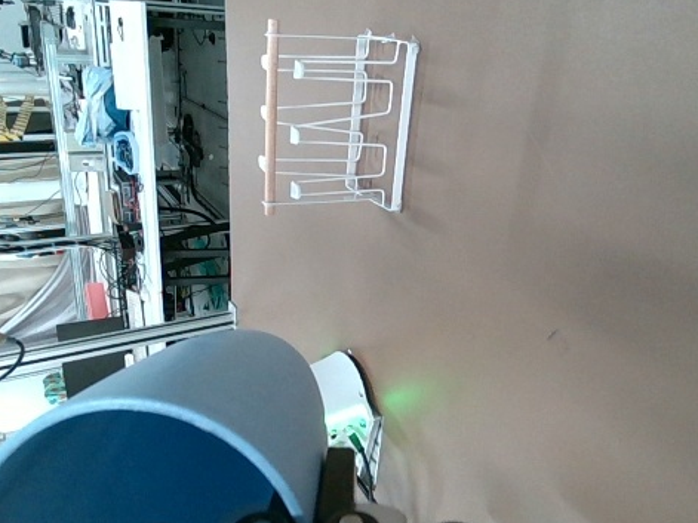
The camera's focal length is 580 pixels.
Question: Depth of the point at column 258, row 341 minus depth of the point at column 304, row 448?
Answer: Around 3 cm deeper.

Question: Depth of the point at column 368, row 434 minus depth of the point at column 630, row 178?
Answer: Around 48 cm deeper.

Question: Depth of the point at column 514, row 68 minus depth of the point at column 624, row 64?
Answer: Around 11 cm deeper.

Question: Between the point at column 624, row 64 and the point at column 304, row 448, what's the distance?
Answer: About 50 cm apart.

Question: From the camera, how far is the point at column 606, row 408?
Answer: 57 cm, roughly.

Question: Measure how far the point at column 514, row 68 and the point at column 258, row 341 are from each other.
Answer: Approximately 54 cm.

